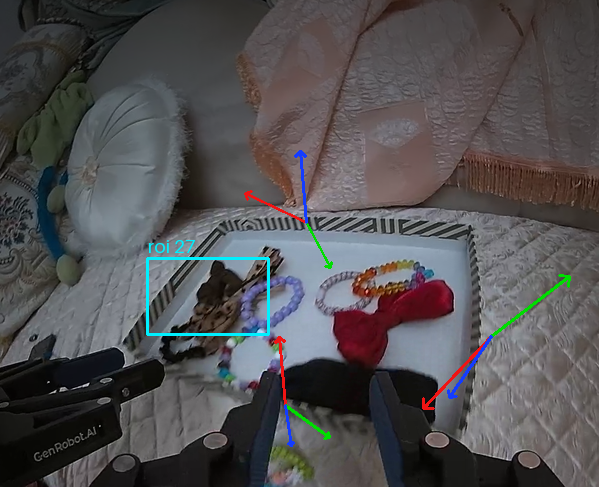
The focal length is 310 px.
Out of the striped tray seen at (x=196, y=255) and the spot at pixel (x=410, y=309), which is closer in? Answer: The spot at pixel (x=410, y=309)
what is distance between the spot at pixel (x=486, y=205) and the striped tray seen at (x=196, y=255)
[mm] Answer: 392 mm
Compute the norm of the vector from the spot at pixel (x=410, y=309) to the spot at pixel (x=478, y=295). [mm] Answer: 60 mm
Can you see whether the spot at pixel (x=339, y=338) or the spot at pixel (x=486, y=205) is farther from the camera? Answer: The spot at pixel (x=486, y=205)
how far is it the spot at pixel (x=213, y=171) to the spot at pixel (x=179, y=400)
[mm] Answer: 464 mm
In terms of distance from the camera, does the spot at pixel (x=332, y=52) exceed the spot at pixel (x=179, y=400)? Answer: Yes
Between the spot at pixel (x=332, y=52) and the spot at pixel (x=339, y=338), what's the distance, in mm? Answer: 370 mm
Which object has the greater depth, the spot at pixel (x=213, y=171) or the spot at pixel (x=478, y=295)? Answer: The spot at pixel (x=213, y=171)
